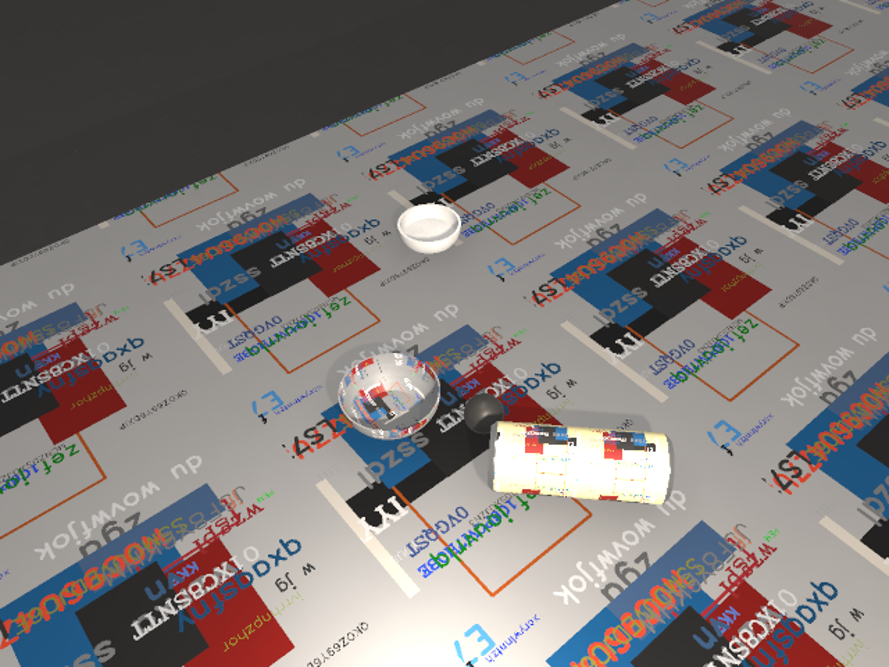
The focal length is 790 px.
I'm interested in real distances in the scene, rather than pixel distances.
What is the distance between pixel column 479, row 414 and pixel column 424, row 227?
About 27.6 centimetres.
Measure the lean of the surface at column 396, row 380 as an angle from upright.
About 44 deg.
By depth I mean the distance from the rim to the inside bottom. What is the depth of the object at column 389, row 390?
About 2.8 centimetres.
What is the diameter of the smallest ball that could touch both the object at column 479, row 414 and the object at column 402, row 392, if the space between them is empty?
About 2.1 centimetres.
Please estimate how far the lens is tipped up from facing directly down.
About 44 deg.
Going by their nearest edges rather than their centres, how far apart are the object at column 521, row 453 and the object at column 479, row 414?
About 0.9 centimetres.
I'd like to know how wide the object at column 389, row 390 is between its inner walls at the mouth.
About 8.1 centimetres.
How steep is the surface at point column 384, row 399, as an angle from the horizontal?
About 1 deg.
